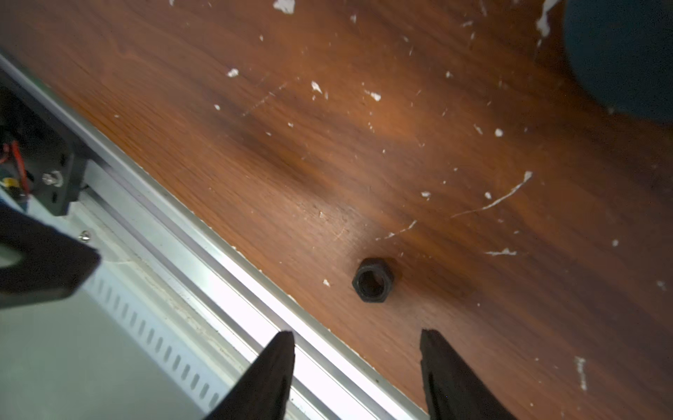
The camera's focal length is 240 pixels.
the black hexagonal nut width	0.022 m
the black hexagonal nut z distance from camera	0.139 m
